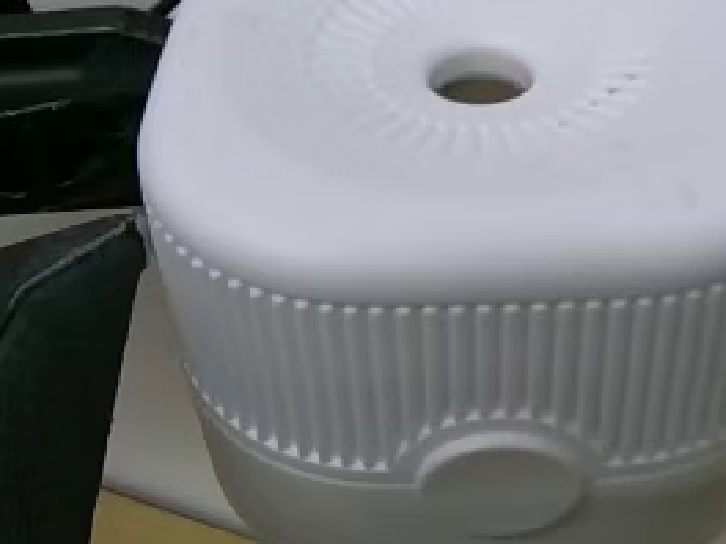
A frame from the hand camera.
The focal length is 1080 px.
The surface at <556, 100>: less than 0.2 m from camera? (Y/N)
Y
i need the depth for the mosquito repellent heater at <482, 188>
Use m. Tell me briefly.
About 0.078 m.
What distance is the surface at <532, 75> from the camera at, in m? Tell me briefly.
The surface at <532, 75> sits about 0.089 m away.
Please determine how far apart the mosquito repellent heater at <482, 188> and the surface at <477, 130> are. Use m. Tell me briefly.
It comes to 0.007 m.
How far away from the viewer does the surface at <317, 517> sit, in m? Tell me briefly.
Estimated at 0.094 m.
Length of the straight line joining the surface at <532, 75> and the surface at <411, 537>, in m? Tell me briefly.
Estimated: 0.040 m.
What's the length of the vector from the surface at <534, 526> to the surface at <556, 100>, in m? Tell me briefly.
The distance is about 0.034 m.
